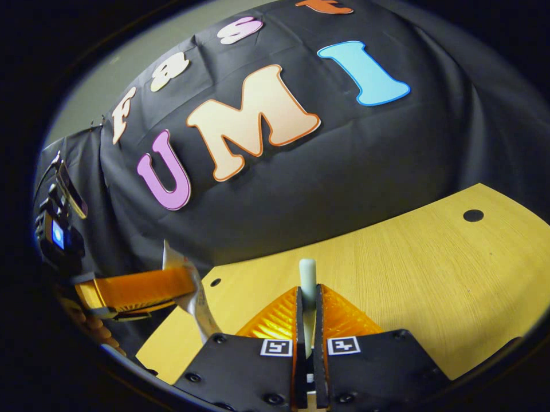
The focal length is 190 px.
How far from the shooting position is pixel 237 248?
64.2cm

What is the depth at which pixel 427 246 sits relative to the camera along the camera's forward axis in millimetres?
245

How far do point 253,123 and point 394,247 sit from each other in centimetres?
50.7

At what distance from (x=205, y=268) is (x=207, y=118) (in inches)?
25.45

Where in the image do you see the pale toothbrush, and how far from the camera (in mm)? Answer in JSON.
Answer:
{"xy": [306, 273], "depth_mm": 128}

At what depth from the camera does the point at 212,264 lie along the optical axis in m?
0.71

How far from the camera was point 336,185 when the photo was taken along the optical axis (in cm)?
46.0

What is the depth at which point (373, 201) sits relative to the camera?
43.6cm

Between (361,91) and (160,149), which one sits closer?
(361,91)

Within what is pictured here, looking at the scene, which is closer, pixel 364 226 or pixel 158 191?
pixel 364 226

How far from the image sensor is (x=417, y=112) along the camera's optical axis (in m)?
0.31

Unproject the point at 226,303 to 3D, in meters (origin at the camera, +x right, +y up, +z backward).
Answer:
(-0.146, -0.295, -0.426)

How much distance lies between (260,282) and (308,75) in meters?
0.66

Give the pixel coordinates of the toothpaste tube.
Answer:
(197,300)

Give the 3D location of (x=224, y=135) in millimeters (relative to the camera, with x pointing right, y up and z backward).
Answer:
(-162, 243, -521)

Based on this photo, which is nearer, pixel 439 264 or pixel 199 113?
pixel 439 264

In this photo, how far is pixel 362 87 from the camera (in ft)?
1.15

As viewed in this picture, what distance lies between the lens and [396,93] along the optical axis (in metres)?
0.32

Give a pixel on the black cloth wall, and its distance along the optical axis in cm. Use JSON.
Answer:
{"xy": [342, 148], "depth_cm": 42.3}

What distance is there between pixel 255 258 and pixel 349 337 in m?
0.60

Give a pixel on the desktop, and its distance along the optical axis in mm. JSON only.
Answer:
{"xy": [427, 274], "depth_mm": 193}
